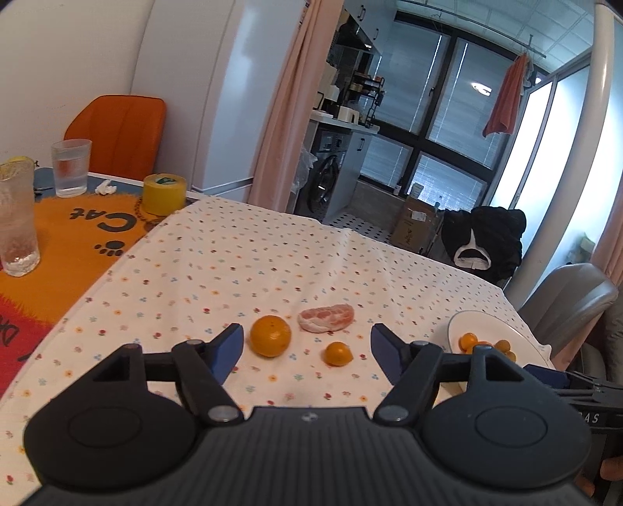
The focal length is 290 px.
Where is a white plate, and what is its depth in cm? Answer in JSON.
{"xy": [490, 329], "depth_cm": 36.8}
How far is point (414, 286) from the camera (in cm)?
46.8
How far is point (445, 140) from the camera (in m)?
2.398
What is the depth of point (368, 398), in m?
0.252
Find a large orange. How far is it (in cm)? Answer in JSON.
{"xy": [271, 334], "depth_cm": 25.3}
